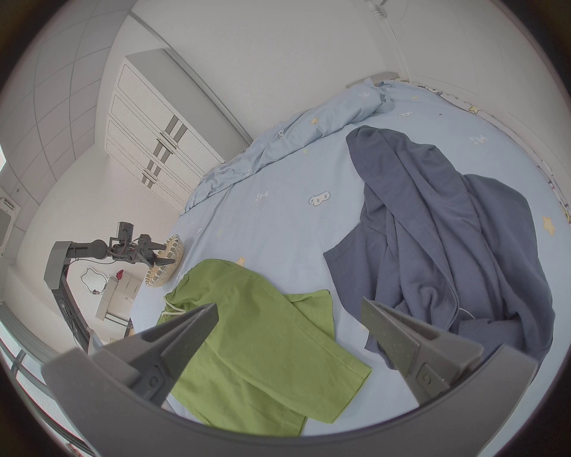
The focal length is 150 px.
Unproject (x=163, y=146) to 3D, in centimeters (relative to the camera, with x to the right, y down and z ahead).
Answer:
(-126.8, -86.0, 122.8)

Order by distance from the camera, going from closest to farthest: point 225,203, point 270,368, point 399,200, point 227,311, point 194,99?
1. point 270,368
2. point 399,200
3. point 227,311
4. point 225,203
5. point 194,99

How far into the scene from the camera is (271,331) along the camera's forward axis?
0.688 feet

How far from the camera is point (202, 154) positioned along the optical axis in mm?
1295

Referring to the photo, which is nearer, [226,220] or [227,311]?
[227,311]

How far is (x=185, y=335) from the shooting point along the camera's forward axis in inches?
2.10

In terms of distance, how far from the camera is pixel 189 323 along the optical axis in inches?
2.38

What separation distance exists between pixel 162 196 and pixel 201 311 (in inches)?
105.08

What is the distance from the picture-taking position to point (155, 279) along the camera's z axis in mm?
475

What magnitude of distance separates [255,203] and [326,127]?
14.98 inches

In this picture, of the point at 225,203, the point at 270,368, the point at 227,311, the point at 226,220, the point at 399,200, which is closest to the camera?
the point at 270,368

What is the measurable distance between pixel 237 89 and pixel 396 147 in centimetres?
165.6

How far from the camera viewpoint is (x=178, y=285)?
0.346 m

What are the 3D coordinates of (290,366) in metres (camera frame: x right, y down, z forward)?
(0.007, 0.177, 0.157)

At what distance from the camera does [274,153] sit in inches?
24.51

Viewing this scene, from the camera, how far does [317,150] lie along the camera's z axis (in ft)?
1.588

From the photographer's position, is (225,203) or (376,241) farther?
(225,203)

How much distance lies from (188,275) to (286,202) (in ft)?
1.075

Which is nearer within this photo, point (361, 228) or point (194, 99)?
point (361, 228)

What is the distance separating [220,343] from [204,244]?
410 mm

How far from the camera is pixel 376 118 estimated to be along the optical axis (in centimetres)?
40.4

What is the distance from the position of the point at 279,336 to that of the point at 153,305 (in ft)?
2.403

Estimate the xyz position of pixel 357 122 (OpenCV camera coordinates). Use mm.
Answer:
(259, -382, 454)
